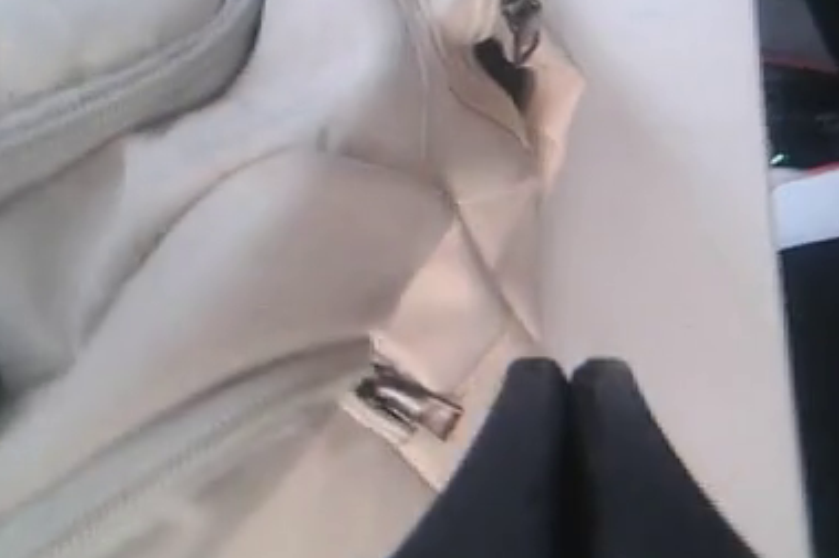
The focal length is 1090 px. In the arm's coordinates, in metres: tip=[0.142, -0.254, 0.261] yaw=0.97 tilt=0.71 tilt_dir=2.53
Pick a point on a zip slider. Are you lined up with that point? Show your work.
Zip slider: pixel (386, 390)
Spot straight below the gripper: (550, 510)
Gap right in the image ≈ -0.047 m
Gap up in the image ≈ 0.030 m
Image right, in the arm's axes = (cos(yaw), sin(yaw)) = (cos(0.97), sin(0.97)) = (0.565, 0.825)
Image up, in the arm's axes = (-sin(yaw), cos(yaw)) = (-0.825, 0.565)
Move = gap right * image right + gap up * image up = -0.047 * (0.565, 0.825) + 0.030 * (-0.825, 0.565) = (-0.051, -0.022) m
New position = tip + move = (0.142, -0.254) + (-0.051, -0.022) = (0.091, -0.276) m
Distance to move = sqrt((-0.051)^2 + (-0.022)^2) = 0.056 m
Lined up (within 0.02 m)? 0.056 >= 0.02, so no
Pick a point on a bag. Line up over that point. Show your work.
Bag: pixel (209, 102)
Spot straight below the gripper: (550, 510)
Gap right in the image ≈ -0.091 m
Gap up in the image ≈ 0.098 m
Image right, in the arm's axes = (cos(yaw), sin(yaw)) = (cos(0.97), sin(0.97)) = (0.565, 0.825)
Image up, in the arm's axes = (-sin(yaw), cos(yaw)) = (-0.825, 0.565)
Move = gap right * image right + gap up * image up = -0.091 * (0.565, 0.825) + 0.098 * (-0.825, 0.565) = (-0.132, -0.020) m
New position = tip + move = (0.142, -0.254) + (-0.132, -0.020) = (0.010, -0.274) m
Distance to move = sqrt((-0.132)^2 + (-0.020)^2) = 0.134 m
Already lined up (within 0.02 m)? 0.134 >= 0.02, so no
